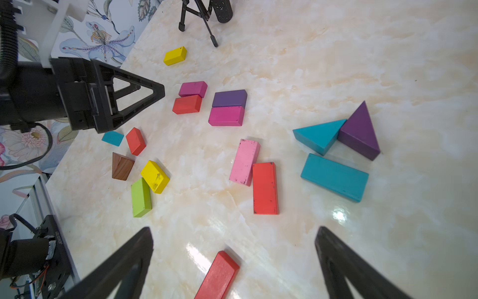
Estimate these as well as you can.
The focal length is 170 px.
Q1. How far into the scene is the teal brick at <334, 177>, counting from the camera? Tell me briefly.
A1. Maybe 18.5 centimeters.

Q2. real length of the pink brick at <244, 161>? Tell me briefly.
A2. About 6.0 centimeters, I think.

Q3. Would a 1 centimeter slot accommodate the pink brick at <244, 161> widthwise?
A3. no

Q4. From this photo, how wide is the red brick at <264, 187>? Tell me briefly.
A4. 3.1 centimeters wide.

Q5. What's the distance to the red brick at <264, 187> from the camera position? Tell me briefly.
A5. Maybe 21.5 centimeters.

